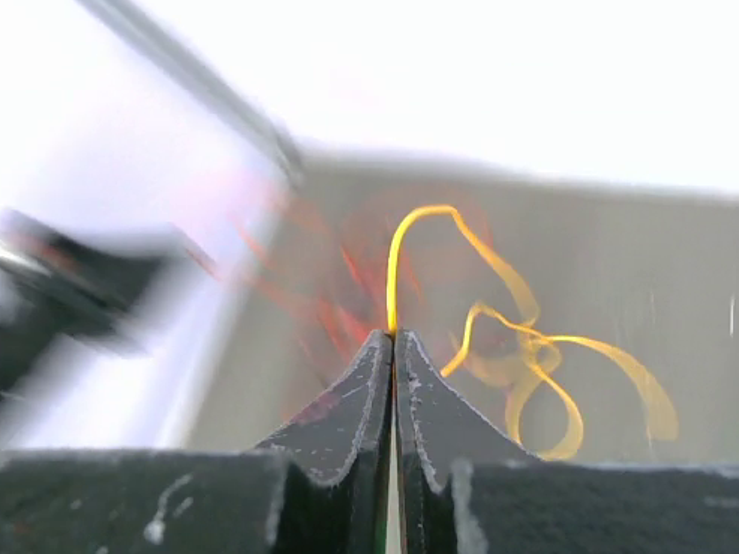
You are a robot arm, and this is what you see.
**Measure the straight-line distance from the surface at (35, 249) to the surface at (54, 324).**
2.0 inches

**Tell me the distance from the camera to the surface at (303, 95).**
27.9 inches

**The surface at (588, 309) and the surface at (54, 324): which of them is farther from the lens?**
the surface at (588, 309)

